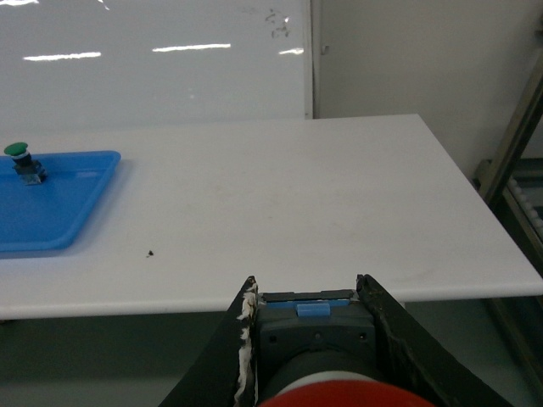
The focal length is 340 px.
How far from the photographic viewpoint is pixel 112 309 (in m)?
0.450

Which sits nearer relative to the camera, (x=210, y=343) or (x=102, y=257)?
(x=210, y=343)

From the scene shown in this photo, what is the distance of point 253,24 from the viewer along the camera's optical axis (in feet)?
2.419

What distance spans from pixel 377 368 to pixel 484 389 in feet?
0.083

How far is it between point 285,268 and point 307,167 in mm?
247

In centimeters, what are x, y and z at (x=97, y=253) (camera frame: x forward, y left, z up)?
(51.7, 27.3, -6.1)

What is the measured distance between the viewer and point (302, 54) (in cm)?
76.1

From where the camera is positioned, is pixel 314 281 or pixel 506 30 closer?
pixel 314 281

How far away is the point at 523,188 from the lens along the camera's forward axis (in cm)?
130.3

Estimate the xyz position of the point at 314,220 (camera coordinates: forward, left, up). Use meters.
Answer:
(0.555, -0.056, -0.012)

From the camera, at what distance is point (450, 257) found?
0.488 metres

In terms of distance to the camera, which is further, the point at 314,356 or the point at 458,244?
the point at 458,244

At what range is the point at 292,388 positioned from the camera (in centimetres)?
6.7

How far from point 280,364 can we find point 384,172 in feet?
1.990

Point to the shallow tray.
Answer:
[59,220]

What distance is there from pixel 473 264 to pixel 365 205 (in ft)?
0.597

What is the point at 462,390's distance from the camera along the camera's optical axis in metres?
0.061

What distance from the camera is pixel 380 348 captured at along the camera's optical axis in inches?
3.17
